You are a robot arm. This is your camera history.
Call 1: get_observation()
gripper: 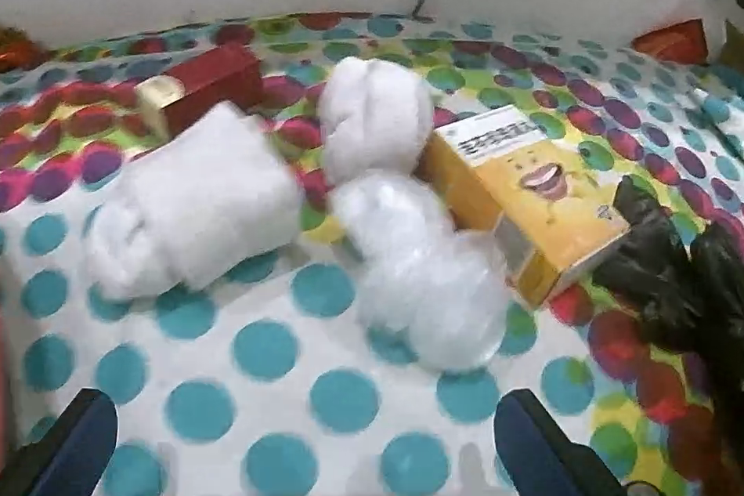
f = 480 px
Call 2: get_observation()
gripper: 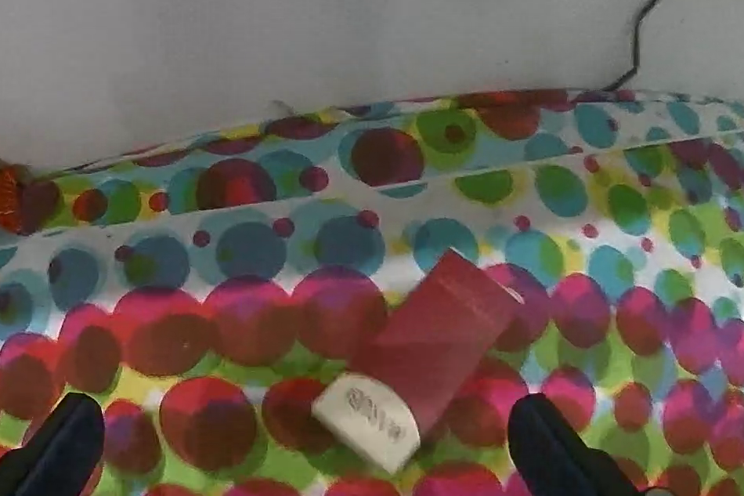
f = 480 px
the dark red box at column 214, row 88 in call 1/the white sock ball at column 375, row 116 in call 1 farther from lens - the dark red box
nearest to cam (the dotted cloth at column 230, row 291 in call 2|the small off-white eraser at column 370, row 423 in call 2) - the small off-white eraser
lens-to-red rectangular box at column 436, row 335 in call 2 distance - 128 millimetres
